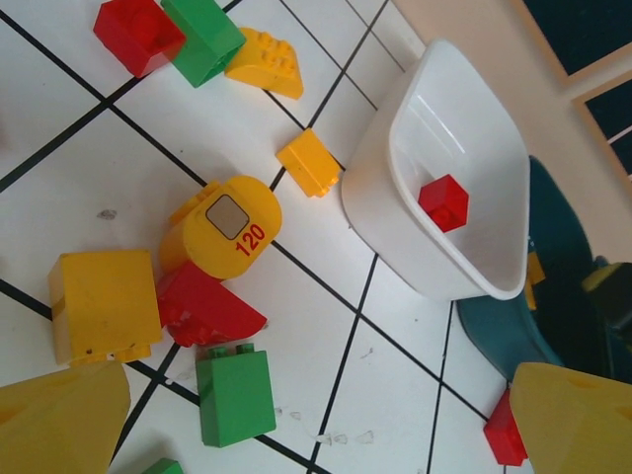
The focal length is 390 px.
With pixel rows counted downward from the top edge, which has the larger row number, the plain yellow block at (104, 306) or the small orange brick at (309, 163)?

the plain yellow block

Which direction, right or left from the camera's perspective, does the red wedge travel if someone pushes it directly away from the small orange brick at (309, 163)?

left

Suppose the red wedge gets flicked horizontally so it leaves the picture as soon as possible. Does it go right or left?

left

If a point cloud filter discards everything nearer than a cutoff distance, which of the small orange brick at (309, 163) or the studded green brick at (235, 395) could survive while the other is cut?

the small orange brick

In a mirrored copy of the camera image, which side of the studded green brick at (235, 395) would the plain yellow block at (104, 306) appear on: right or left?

right

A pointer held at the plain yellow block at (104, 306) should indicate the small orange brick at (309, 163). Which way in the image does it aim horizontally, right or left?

right

